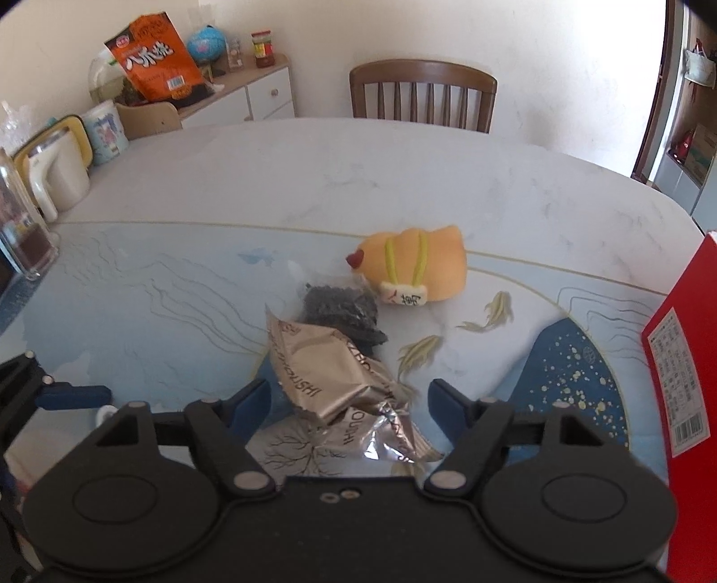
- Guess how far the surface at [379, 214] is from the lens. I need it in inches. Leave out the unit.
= 11.7
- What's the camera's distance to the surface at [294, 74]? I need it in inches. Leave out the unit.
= 37.5
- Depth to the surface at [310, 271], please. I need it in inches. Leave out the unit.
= 9.9
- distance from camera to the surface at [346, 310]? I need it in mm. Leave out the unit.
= 191
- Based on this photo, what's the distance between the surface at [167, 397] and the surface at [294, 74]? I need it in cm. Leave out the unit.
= 116.0
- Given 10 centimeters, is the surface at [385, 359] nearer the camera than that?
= Nope.
